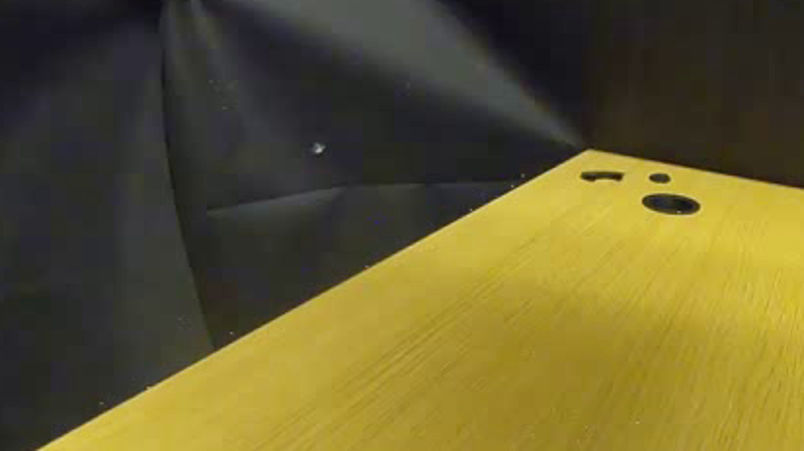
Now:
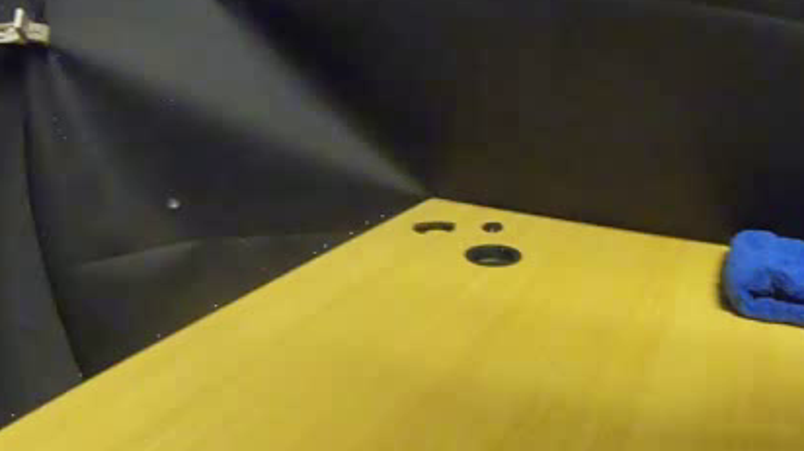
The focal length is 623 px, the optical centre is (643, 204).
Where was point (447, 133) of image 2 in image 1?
[613, 86]
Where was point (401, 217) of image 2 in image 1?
[561, 168]
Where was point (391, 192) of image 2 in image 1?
[548, 143]
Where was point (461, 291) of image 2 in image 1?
[653, 238]
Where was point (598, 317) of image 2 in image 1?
[795, 266]
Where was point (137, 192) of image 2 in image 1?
[280, 136]
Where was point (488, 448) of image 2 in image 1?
[734, 386]
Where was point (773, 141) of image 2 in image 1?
out of view
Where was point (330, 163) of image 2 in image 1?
[489, 111]
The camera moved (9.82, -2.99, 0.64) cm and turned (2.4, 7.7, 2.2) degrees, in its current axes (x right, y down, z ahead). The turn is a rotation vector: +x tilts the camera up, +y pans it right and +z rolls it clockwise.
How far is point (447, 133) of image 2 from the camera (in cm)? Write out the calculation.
Same point in image 1: (613, 86)
Lens distortion: too large to triangulate
Depth by eye ≈ 67.2 cm
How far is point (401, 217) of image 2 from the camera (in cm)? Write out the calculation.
Same point in image 1: (561, 168)
Lens distortion: too large to triangulate
Depth by eye ≈ 70.7 cm
